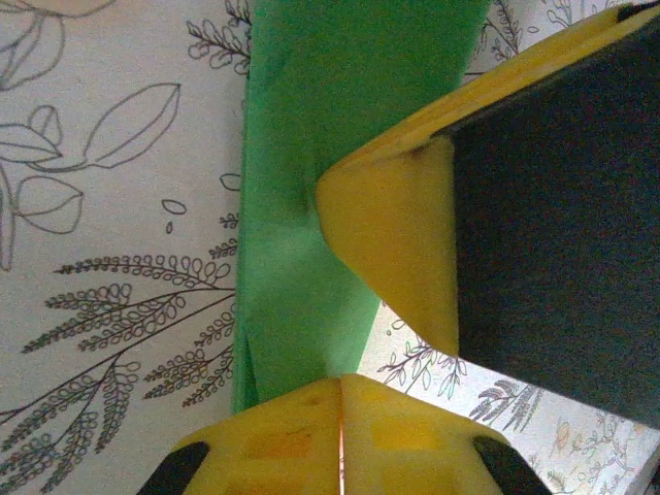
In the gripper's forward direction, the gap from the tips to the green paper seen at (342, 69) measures 1.2 inches.
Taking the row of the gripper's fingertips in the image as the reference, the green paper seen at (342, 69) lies above it.
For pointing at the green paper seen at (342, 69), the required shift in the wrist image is up.
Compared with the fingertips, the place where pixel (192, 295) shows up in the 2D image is higher.
